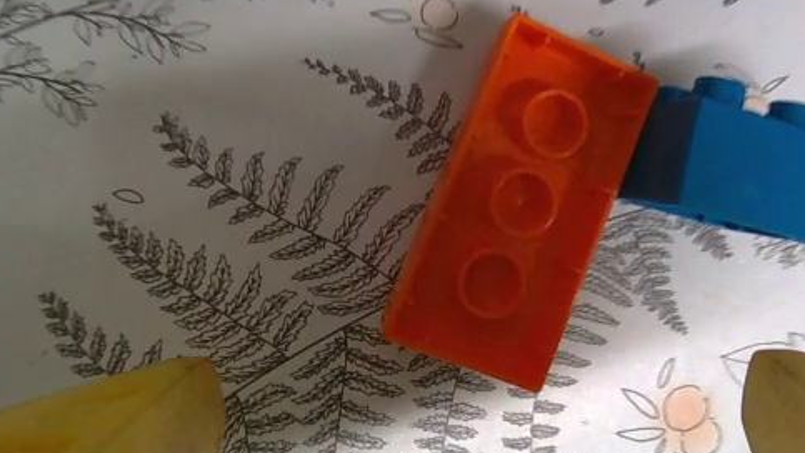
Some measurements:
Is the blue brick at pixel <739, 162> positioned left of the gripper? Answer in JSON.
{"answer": false}

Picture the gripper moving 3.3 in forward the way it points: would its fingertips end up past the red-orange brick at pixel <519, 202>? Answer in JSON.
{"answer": true}

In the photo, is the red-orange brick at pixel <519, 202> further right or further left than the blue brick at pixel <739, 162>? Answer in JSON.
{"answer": "left"}

